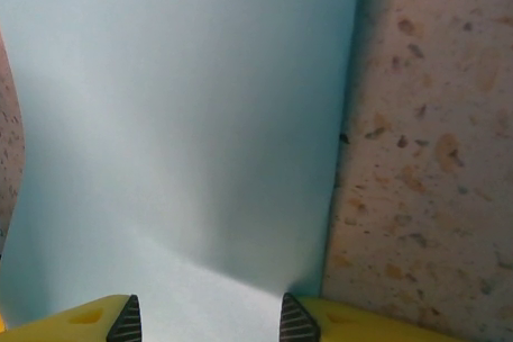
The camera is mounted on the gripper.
For the hand to aim right at the light-blue paper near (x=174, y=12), up or down according to its camera?
Up.

Robot, how far forward along the gripper's axis is the light-blue paper from your fingertips?
24 mm.

